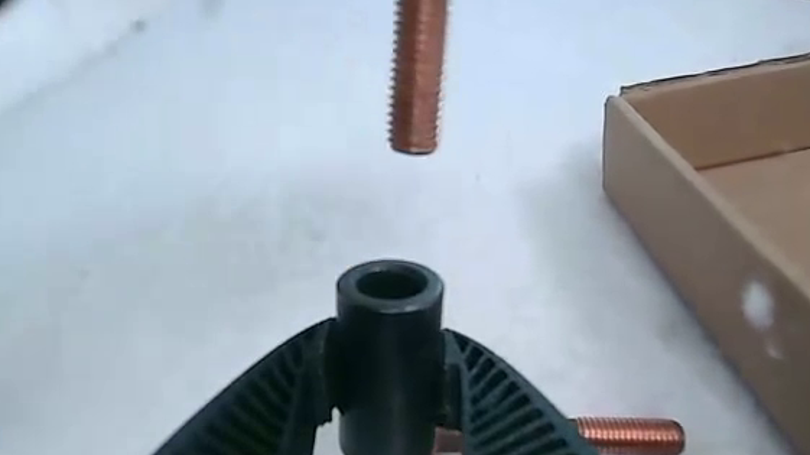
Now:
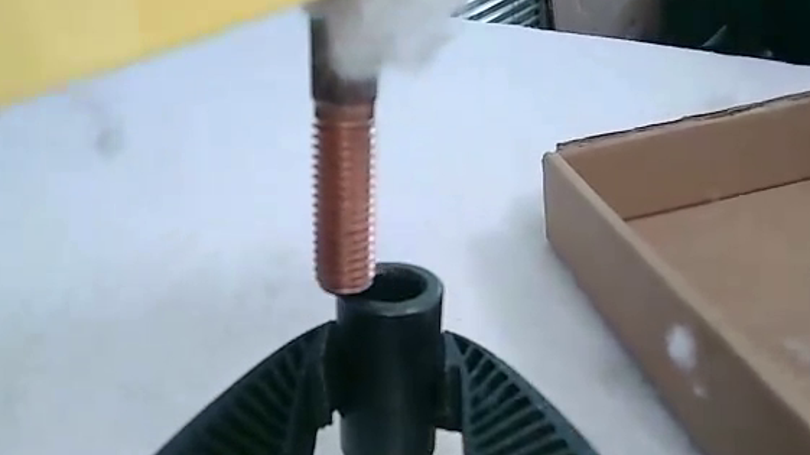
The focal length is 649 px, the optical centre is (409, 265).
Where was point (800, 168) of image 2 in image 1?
out of view
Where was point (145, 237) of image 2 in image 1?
[187, 176]
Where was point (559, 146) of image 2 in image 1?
[623, 90]
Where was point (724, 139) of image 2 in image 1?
[801, 85]
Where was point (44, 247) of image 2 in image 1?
[86, 183]
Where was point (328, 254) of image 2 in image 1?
moved
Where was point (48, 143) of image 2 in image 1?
[87, 78]
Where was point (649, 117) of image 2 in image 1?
[718, 62]
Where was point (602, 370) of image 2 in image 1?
[661, 326]
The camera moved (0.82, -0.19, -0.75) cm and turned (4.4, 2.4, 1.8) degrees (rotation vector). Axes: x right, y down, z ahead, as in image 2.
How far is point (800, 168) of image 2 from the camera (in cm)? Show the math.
In image 1: out of view, so can't triangulate
Depth by eye ≈ 27.4 cm
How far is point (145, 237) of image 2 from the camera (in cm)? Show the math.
In image 1: (187, 176)
Lens distortion: small
Without the rotation = (187, 176) rotated by (-4.4, -2.4, -1.8) degrees = (156, 233)
Shift in x = 156 - 145 = 11 px
Pixels from centre = 156 - 409 = -253 px
Depth = (focal length × move right - pixels from centre × move ahead) / shift = (649 × 0.82 - (-253) × (-0.75)) / 11 = (532.18 - 189.75) / 11 = 342.43 / 11 = 31.1 cm
